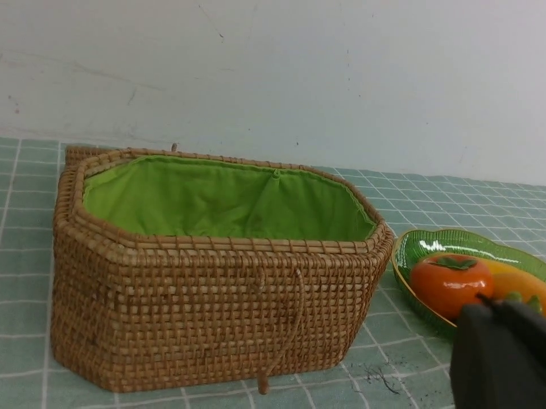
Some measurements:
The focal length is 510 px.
| camera-to-surface at (210,279) distance (cm) | 36 |
| estimated depth of the surface at (56,100) (cm) | 70 |
| the surface at (31,150) depth beyond the surface at (261,181) (cm) | 20 |
